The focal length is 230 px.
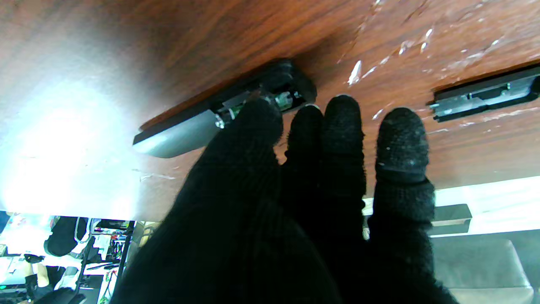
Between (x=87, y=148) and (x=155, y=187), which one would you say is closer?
(x=87, y=148)

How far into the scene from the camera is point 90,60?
11.8 cm

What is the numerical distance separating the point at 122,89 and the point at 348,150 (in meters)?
0.136

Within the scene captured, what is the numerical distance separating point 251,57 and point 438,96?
0.125 metres

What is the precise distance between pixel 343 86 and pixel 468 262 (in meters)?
0.456

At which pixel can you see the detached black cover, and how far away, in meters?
(483, 93), 0.146 meters

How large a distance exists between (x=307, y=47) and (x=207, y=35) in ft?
0.159

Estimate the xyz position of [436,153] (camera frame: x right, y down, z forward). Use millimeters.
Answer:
(184, 5, 255)

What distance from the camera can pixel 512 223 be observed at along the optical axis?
36.7 centimetres

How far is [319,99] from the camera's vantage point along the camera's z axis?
6.14 inches

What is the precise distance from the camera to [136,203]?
0.415 meters

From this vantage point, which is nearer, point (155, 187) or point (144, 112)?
point (144, 112)

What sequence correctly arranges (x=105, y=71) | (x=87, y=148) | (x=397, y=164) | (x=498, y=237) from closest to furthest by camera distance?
(x=397, y=164) < (x=105, y=71) < (x=87, y=148) < (x=498, y=237)

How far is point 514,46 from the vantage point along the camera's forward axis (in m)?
0.117

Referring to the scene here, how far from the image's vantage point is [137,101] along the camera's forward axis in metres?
0.150

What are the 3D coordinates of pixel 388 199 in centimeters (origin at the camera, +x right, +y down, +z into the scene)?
(5.4, 2.3, 10.6)

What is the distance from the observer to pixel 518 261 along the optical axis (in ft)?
1.200

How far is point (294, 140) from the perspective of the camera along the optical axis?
122 millimetres
